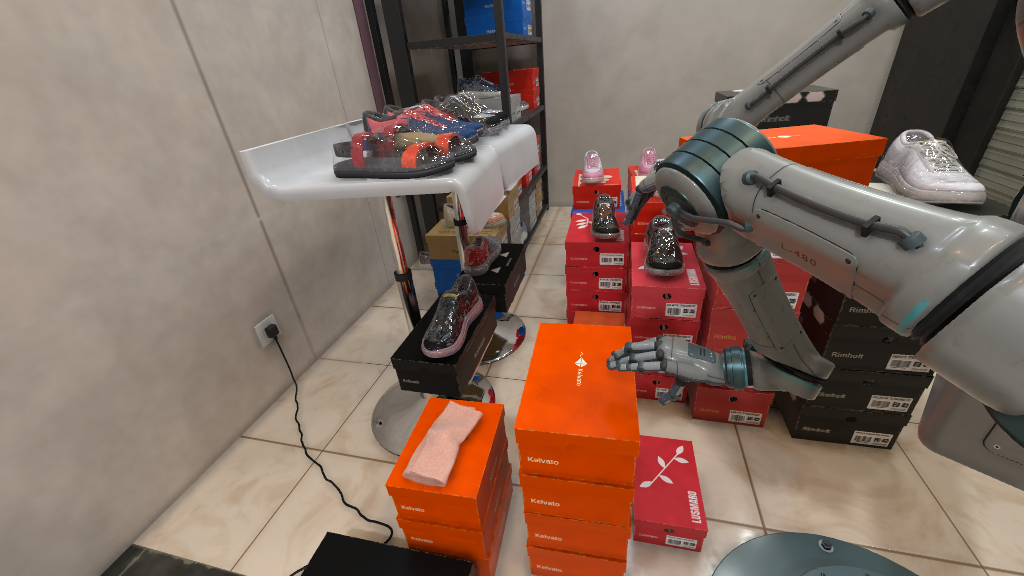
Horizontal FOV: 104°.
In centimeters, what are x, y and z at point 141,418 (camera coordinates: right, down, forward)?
(-94.4, 33.3, 103.3)

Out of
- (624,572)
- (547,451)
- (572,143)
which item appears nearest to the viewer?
(547,451)

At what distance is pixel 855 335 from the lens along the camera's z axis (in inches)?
37.31

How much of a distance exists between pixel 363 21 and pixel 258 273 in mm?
1233

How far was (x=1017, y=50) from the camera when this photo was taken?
1565 mm

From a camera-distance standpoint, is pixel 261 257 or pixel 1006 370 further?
pixel 261 257

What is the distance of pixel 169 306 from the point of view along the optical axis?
108.5 cm

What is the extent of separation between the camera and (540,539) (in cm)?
82.0

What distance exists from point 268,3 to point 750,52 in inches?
95.98

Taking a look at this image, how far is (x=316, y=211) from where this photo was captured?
5.221 ft

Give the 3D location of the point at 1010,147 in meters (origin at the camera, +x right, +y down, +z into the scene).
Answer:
(1.975, -0.557, 1.606)

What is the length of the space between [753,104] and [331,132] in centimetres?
95.1

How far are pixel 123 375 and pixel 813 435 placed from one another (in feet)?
5.894

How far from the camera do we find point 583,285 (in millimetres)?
1547

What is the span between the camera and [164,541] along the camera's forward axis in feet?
3.366

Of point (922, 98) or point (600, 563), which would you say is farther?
point (922, 98)

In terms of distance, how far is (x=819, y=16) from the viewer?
7.202 feet

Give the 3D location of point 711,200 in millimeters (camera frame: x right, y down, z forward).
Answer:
(184, -81, 374)

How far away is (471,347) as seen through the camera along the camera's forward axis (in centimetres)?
107.8

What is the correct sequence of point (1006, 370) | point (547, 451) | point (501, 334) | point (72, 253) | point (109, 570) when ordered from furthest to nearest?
point (501, 334)
point (109, 570)
point (72, 253)
point (547, 451)
point (1006, 370)

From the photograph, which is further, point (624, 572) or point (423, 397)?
point (423, 397)

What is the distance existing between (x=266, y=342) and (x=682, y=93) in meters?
2.617

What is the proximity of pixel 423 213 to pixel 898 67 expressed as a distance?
2.666 metres
